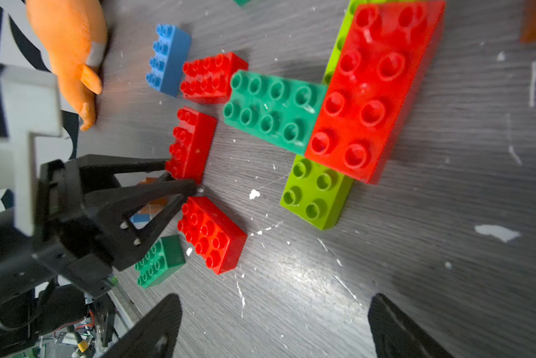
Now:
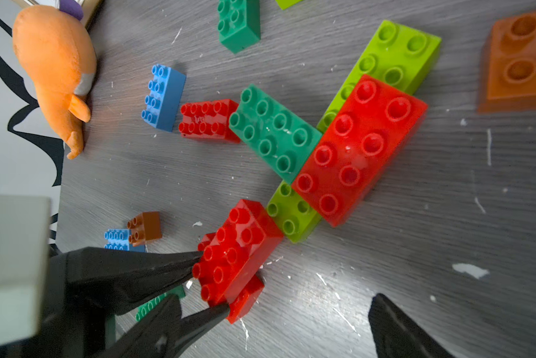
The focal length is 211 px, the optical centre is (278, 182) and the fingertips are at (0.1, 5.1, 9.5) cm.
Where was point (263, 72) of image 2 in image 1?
[270, 23]
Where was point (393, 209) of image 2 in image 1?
[407, 165]
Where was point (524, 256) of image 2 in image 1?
out of view
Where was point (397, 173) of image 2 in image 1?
[415, 124]
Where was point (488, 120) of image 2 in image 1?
[534, 51]
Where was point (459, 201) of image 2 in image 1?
[489, 151]
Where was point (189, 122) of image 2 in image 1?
[191, 80]
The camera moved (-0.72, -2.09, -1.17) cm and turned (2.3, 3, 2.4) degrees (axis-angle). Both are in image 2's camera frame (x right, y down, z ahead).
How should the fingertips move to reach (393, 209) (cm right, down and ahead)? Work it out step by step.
Match in image 1: (407, 165)
Lens distortion: small
Without the rotation = (407, 165) rotated by (-2.3, -3, -2.4) degrees = (391, 169)
Shift in y = 169 - 209 = -40 px
Pixels from centre = 169 - 182 = -13 px
Depth = (focal length · move down - pixels from centre · move ahead) / shift = (211 · (-2.09) - (-13) · (-1.17)) / (-40) = (-440.99 - 15.21) / (-40) = -456.2 / (-40) = 11.4 cm
Right of the camera = (x - centre x) · depth / focal length = (393 - 278) · 11.4 / 211 = 6.2 cm
Down from the camera = (y - centre y) · depth / focal length = (209 - 182) · 11.4 / 211 = 1.5 cm
From the fingertips = (right, down, depth) - fingertips = (6.2, 1.5, 11.4) - (0.1, 5.1, 9.5) = (6.1, -3.6, 1.9) cm
Is that point where the fingertips would close? no
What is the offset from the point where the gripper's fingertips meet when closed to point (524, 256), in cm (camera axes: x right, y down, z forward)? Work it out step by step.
Match in image 1: out of view, so can't triangulate
Depth by eye ≈ 9.4 cm
Right of the camera ≈ 11.0 cm
Down from the camera ≈ 3.1 cm
From the fingertips = (right, down, depth) - fingertips = (11.0, 3.1, 9.4) - (0.1, 5.1, 9.5) = (10.9, -2.0, -0.1) cm
Is that point where the fingertips would close? no
